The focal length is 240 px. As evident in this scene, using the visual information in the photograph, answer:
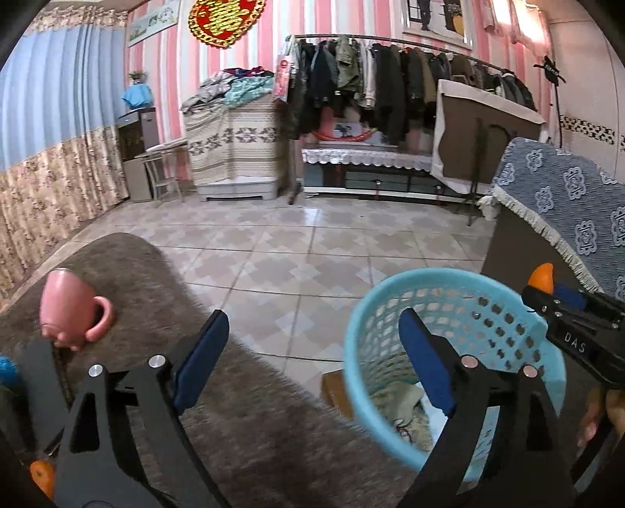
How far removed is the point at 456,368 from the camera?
0.211ft

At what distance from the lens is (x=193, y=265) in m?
1.15

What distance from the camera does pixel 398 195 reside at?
182.5cm

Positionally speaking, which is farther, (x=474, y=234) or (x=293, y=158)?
(x=293, y=158)

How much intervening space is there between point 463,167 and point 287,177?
4.759 feet

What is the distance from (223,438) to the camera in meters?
0.12

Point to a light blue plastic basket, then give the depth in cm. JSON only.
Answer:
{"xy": [449, 274], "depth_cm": 27.0}

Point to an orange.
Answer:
(43, 475)

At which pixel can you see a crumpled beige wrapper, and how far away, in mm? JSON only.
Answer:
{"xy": [394, 403], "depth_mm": 318}

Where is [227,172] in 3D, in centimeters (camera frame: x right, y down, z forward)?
(-67.8, -60.4, 177.9)

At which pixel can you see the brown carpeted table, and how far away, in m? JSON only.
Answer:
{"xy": [234, 391], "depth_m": 0.151}

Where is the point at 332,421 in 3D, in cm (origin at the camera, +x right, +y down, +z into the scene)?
(1.4, 12.2, 13.9)

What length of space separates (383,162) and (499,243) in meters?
1.27

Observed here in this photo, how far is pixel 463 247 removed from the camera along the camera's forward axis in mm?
1274

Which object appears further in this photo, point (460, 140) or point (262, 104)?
point (262, 104)

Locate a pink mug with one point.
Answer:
[68, 309]

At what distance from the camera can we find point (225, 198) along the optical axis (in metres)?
1.97

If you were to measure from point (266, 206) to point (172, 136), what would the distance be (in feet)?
4.98

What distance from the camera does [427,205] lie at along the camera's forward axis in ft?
6.03

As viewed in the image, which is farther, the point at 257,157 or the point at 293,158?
the point at 293,158

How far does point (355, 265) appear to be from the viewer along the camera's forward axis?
1147 mm

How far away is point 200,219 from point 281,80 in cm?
116.8
